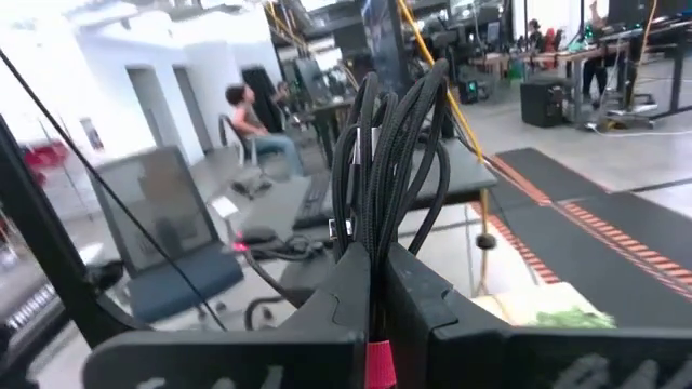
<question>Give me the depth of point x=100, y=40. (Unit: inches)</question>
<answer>About 193.9 in from the camera.</answer>
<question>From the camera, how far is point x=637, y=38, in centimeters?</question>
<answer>It's 353.8 cm away.</answer>
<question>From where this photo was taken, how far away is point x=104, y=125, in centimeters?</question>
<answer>About 505.8 cm.</answer>
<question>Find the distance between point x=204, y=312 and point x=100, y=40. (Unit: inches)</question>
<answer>191.6 in</answer>
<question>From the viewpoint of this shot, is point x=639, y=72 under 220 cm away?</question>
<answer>no</answer>
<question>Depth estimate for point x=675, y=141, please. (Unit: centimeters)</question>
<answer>Its depth is about 324.1 cm.</answer>
